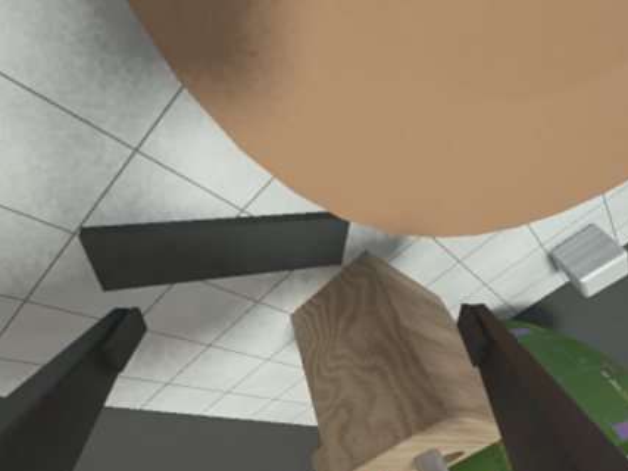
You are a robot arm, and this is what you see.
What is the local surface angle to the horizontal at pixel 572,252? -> 90°
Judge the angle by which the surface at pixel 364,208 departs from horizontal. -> 8°
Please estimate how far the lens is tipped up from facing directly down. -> 44°
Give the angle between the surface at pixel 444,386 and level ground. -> 90°
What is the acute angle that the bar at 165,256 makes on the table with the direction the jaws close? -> 9°
